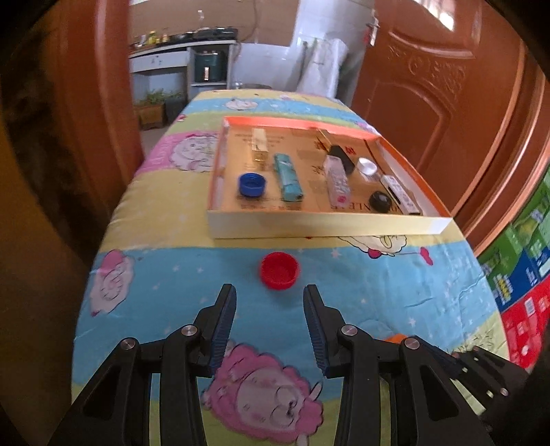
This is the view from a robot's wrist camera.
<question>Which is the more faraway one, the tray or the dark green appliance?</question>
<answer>The dark green appliance.</answer>
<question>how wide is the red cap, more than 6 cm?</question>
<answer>No.</answer>
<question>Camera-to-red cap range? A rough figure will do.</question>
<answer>17 cm.</answer>
